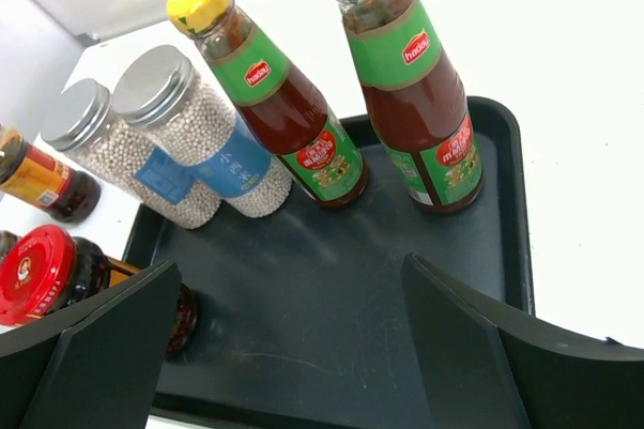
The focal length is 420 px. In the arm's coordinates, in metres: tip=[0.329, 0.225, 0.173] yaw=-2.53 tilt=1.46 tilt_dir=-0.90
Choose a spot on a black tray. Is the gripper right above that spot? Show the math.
Black tray: at (300, 356)
Where the gripper would land: (409, 359)
Error right in the picture: about -0.077 m
Error up in the picture: about 0.011 m
Picture right, in the arm's axes = (cos(yaw), sin(yaw)) = (cos(-2.53), sin(-2.53)) = (-0.819, -0.574)
Picture up, in the arm's axes = (-sin(yaw), cos(yaw)) = (0.574, -0.819)
Move = error right * picture right + error up * picture up = -0.077 * (-0.819, -0.574) + 0.011 * (0.574, -0.819) = (0.069, 0.035) m
New position = tip + move = (0.329, 0.225) + (0.069, 0.035) = (0.398, 0.260) m
Length of the move = sqrt(0.069^2 + 0.035^2) = 0.077 m
Lined up (within 0.02 m)? 0.077 >= 0.02, so no
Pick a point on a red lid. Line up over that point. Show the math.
Red lid: at (31, 278)
Where the gripper would land: (409, 359)
Error right in the picture: about -0.187 m
Error up in the picture: about 0.041 m
Picture right, in the arm's axes = (cos(yaw), sin(yaw)) = (cos(-2.53), sin(-2.53)) = (-0.819, -0.574)
Picture up, in the arm's axes = (-sin(yaw), cos(yaw)) = (0.574, -0.819)
Move = error right * picture right + error up * picture up = -0.187 * (-0.819, -0.574) + 0.041 * (0.574, -0.819) = (0.177, 0.074) m
New position = tip + move = (0.329, 0.225) + (0.177, 0.074) = (0.506, 0.299) m
Length of the move = sqrt(0.177^2 + 0.074^2) = 0.192 m
Already lined up (within 0.02 m)? 0.192 >= 0.02, so no
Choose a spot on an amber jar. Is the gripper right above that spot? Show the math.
Amber jar: at (52, 269)
Where the gripper would land: (409, 359)
Error right in the picture: about -0.169 m
Error up in the picture: about 0.043 m
Picture right, in the arm's axes = (cos(yaw), sin(yaw)) = (cos(-2.53), sin(-2.53)) = (-0.819, -0.574)
Picture up, in the arm's axes = (-sin(yaw), cos(yaw)) = (0.574, -0.819)
Move = error right * picture right + error up * picture up = -0.169 * (-0.819, -0.574) + 0.043 * (0.574, -0.819) = (0.163, 0.062) m
New position = tip + move = (0.329, 0.225) + (0.163, 0.062) = (0.492, 0.287) m
Length of the move = sqrt(0.163^2 + 0.062^2) = 0.174 m
Lined up (within 0.02 m)? 0.174 >= 0.02, so no
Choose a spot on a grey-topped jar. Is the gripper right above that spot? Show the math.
Grey-topped jar: at (81, 126)
Where the gripper would land: (409, 359)
Error right in the picture: about -0.163 m
Error up in the picture: about 0.142 m
Picture right, in the arm's axes = (cos(yaw), sin(yaw)) = (cos(-2.53), sin(-2.53)) = (-0.819, -0.574)
Picture up, in the arm's axes = (-sin(yaw), cos(yaw)) = (0.574, -0.819)
Move = error right * picture right + error up * picture up = -0.163 * (-0.819, -0.574) + 0.142 * (0.574, -0.819) = (0.215, -0.023) m
New position = tip + move = (0.329, 0.225) + (0.215, -0.023) = (0.544, 0.202) m
Length of the move = sqrt(0.215^2 + (-0.023)^2) = 0.216 m
Lined up (within 0.02 m)? 0.216 >= 0.02, so no
